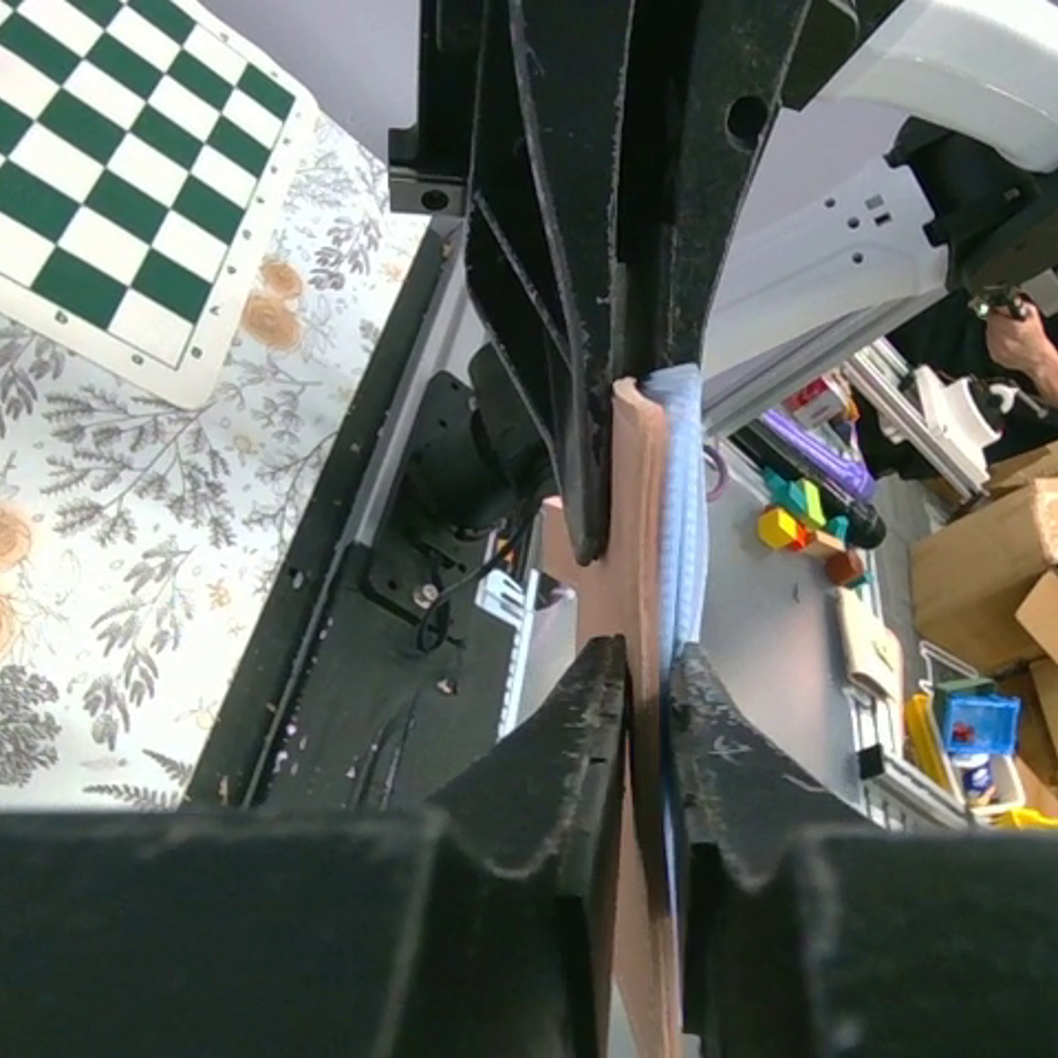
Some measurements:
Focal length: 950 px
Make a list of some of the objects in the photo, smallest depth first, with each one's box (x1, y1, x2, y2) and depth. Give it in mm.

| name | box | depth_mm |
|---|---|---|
| yellow toy block | [756, 507, 809, 551] | 906 |
| blue plastic bin | [941, 692, 1021, 756] | 2922 |

